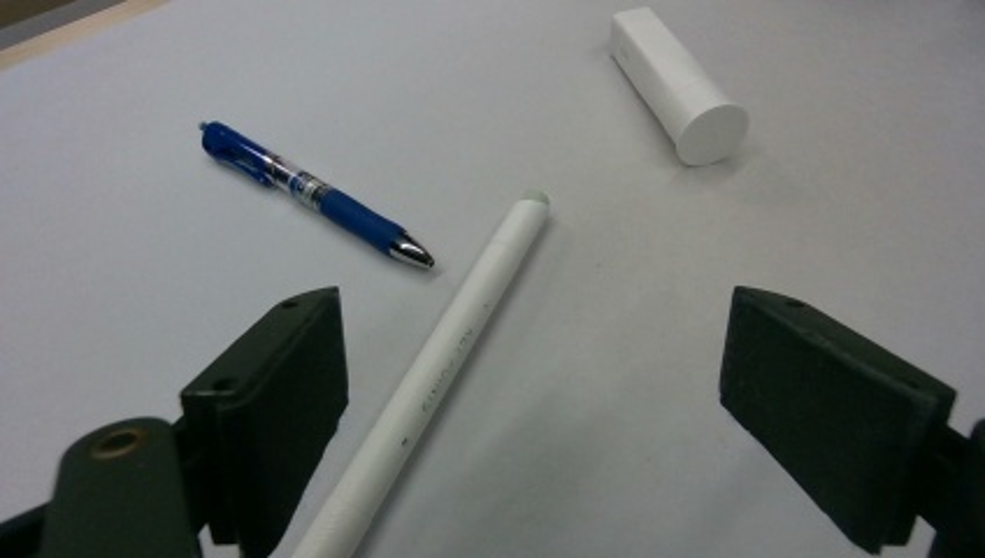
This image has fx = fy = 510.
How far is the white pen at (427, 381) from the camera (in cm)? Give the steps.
Physical size ~ 1.2 cm
Opposite edges: (410, 370), (445, 392)
Size in pixels = sqrt((445 - 410)**2 + (392 - 370)**2) = 41 px
Distance = focal length * physical size / size in pixels = 510 * 1.2 / 41 = 14.9 cm
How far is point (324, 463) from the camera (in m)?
0.14
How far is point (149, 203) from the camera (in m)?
0.22
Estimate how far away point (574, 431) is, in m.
0.14
